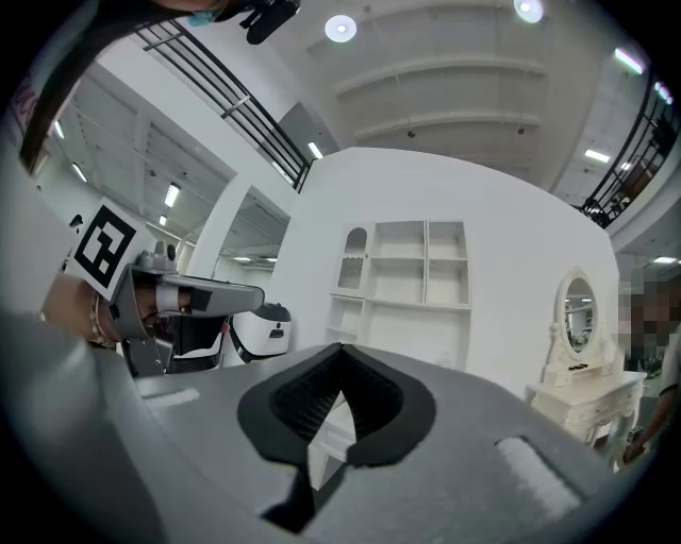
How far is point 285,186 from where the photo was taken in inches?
81.08

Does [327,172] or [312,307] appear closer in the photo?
[312,307]

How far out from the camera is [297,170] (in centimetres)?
249.1

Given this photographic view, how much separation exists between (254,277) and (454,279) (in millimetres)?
5097

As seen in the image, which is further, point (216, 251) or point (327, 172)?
point (327, 172)

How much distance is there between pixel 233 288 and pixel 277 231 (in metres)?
3.068

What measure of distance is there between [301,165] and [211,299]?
10.148 feet

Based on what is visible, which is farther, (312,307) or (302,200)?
(302,200)

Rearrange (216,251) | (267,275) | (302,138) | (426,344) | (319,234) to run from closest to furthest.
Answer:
(426,344) < (216,251) < (319,234) < (302,138) < (267,275)

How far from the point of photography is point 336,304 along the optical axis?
4.118 ft

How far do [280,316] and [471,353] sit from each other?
146.9cm

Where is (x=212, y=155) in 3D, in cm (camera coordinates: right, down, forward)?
(-132.7, -116.0, 117.6)

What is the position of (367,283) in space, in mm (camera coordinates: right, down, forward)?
(184, 105, 1122)

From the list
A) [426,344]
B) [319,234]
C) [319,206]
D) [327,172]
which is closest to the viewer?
[426,344]

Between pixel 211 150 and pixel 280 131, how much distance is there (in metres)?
1.472

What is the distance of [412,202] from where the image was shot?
55.59 inches

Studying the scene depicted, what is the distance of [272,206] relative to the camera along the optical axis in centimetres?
201.2

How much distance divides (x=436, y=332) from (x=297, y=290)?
135.9 centimetres

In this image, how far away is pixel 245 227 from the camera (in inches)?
120.06

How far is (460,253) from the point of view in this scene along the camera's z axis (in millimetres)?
1052

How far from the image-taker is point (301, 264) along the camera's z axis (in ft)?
5.855

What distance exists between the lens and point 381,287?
1300mm

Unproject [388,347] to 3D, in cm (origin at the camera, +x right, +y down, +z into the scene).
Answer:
(35.7, 60.4, 111.7)
